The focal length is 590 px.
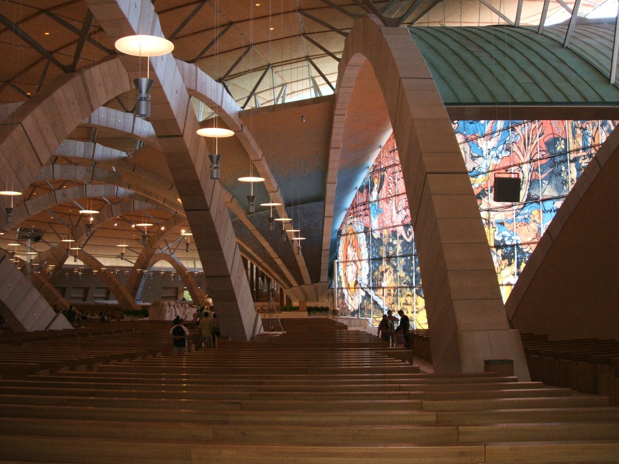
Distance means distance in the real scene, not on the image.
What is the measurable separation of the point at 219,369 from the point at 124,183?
26.2 m

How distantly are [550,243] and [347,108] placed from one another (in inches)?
434

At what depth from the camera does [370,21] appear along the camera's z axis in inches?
569

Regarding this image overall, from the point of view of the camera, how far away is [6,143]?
13.0 m

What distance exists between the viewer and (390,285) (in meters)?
32.9

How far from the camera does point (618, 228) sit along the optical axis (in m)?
13.4

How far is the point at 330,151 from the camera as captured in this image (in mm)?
27672

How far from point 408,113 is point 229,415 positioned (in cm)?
806

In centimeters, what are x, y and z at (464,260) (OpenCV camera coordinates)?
(251, 46, 953)

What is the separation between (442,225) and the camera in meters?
9.76

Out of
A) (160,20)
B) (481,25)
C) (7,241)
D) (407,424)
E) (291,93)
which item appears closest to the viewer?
(407,424)

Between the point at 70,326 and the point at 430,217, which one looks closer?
the point at 430,217

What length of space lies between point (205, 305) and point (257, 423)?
156 feet

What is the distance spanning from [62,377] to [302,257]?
105ft

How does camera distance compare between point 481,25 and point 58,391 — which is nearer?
point 58,391

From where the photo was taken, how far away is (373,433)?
370 cm

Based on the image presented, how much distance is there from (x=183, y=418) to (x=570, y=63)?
14.6 metres

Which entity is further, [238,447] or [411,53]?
[411,53]

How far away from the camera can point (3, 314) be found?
61.5ft

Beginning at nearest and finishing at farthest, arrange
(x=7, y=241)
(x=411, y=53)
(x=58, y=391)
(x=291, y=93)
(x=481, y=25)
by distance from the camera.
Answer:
(x=58, y=391)
(x=411, y=53)
(x=481, y=25)
(x=291, y=93)
(x=7, y=241)

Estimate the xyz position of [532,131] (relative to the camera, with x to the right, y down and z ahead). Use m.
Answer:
(8.47, -3.82, 22.31)

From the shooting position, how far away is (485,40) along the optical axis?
55.2 feet

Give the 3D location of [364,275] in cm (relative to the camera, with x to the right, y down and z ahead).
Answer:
(344, 270, 3650)
